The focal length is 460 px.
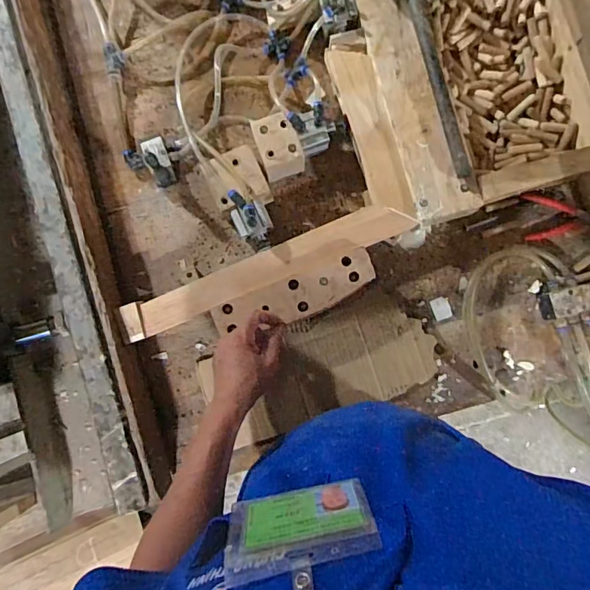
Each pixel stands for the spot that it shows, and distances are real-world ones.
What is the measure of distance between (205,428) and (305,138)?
0.45 meters

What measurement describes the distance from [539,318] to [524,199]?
195 millimetres

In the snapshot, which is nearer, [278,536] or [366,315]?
[278,536]

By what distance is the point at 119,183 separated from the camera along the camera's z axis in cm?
77.3

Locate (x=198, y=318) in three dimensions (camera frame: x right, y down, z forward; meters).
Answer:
(-0.158, 0.039, 0.756)

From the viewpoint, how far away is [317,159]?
0.77 meters

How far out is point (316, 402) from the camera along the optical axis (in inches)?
29.50

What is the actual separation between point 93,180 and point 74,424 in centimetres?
42.1

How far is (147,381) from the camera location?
746mm

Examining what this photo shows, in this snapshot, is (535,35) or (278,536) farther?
(535,35)

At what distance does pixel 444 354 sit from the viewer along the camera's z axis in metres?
0.75

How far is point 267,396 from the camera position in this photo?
0.75 metres

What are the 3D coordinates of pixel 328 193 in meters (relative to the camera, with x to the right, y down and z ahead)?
(0.055, -0.169, 0.764)

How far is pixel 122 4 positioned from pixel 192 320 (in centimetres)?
54.9

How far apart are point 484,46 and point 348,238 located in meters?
0.40

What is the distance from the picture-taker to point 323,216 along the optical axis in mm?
760

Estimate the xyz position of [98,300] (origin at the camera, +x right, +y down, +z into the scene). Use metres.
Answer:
(-0.289, 0.008, 0.681)

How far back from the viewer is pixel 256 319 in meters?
0.65

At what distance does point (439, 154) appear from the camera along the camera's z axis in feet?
2.30

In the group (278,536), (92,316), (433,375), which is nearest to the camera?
(278,536)

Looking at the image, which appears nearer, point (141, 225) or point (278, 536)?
point (278, 536)

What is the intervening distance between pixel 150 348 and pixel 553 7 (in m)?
0.82

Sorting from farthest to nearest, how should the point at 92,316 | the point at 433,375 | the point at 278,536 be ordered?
the point at 433,375
the point at 92,316
the point at 278,536
